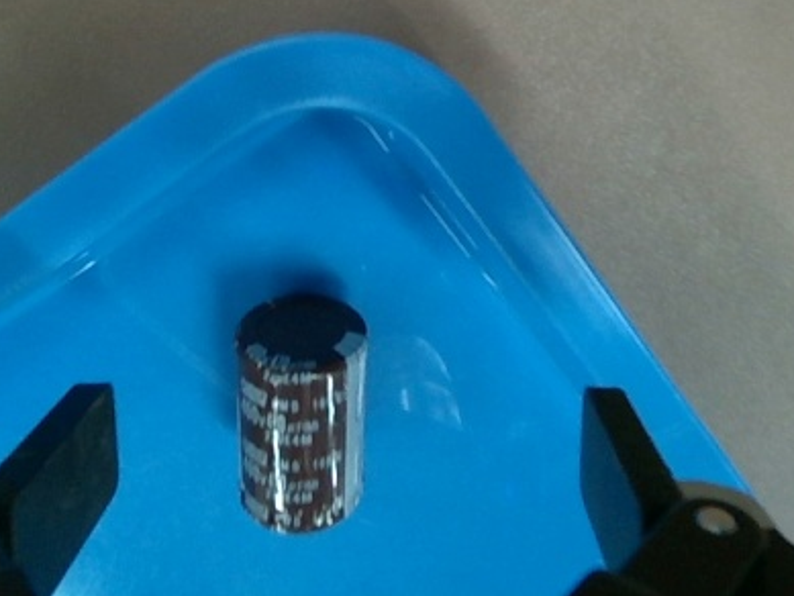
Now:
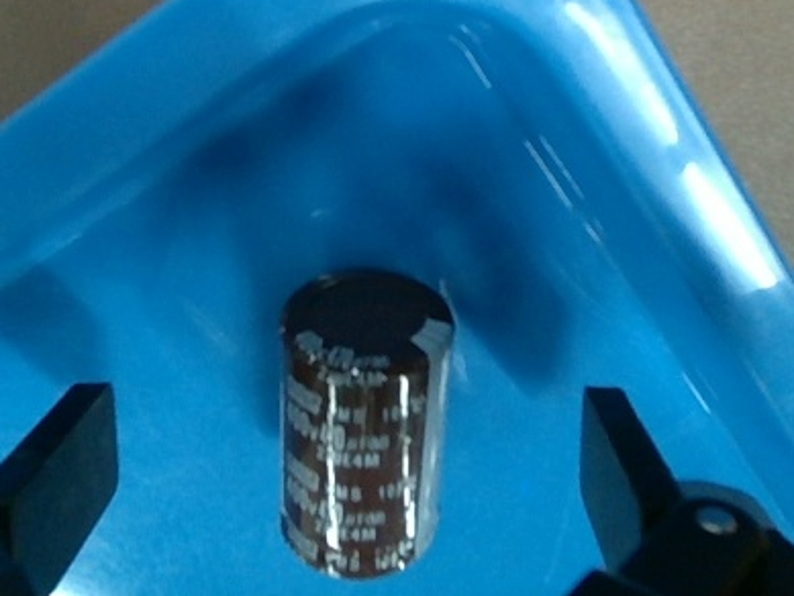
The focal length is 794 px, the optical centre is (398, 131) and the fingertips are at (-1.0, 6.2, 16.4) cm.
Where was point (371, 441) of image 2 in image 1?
[305, 425]
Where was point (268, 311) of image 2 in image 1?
[225, 330]
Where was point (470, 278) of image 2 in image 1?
[381, 301]
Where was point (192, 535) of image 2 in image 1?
[169, 514]
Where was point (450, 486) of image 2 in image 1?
[373, 461]
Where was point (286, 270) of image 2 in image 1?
[239, 297]
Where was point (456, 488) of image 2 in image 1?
[378, 463]
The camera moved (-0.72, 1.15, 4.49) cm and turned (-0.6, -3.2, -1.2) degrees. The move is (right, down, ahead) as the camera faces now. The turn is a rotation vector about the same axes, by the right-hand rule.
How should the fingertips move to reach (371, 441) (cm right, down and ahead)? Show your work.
Match in image 1: (305, 425)
Lens distortion: small
Corrected for the turn = (305, 425) rotated by (0.6, 3.2, 1.2) degrees = (344, 413)
Shift in y = 413 − 441 = -28 px
Pixels from centre = 413 − 131 = 282 px
Depth = (focal length × move down − pixels from centre × move ahead) / shift = (794 × 1.15 − 282 × 4.49) / (-28) = (913.1 − 1266.18) / (-28) = -353.08 / (-28) = 12.6 cm
Right of the camera = (x − centre x) × depth / focal length = (371 − 398) × 12.6 / 794 = -0.4 cm
Down from the camera = (y − centre y) × depth / focal length = (441 − 131) × 12.6 / 794 = 4.9 cm
From the fingertips = (right, down, depth) − fingertips = (-0.4, 4.9, 12.6) − (-1.0, 6.2, 16.4) = (0.6, -1.3, -3.8) cm
Would the fingertips close on that exact spot? maybe
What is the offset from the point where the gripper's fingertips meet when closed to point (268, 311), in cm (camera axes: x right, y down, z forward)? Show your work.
Match in image 1: (225, 330)
Lens distortion: small
Corrected for the turn = (225, 330) rotated by (0.6, 3.2, 1.2) degrees = (267, 316)
Shift in y = 316 − 311 = 5 px, too small to triangulate
Depth by eye ≈ 15.1 cm
Right of the camera = (x − centre x) × depth / focal length = (268 − 398) × 15.1 / 794 = -2.5 cm
Down from the camera = (y − centre y) × depth / focal length = (311 − 131) × 15.1 / 794 = 3.4 cm
From the fingertips = (right, down, depth) − fingertips = (-2.5, 3.4, 15.1) − (-1.0, 6.2, 16.4) = (-1.5, -2.8, -1.3) cm
Would the fingertips close on that exact spot? no
